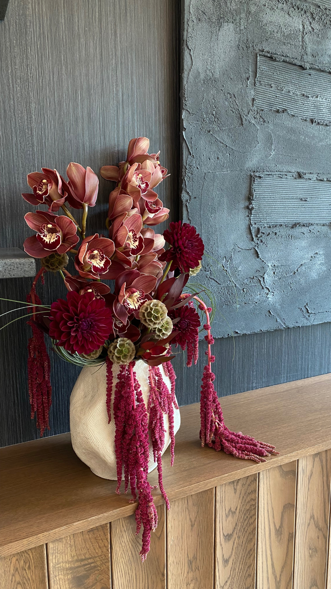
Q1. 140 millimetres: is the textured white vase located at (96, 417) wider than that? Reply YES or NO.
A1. YES

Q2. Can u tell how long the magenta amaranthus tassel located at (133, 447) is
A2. I'd say 308 millimetres.

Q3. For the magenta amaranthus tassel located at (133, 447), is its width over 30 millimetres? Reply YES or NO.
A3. YES

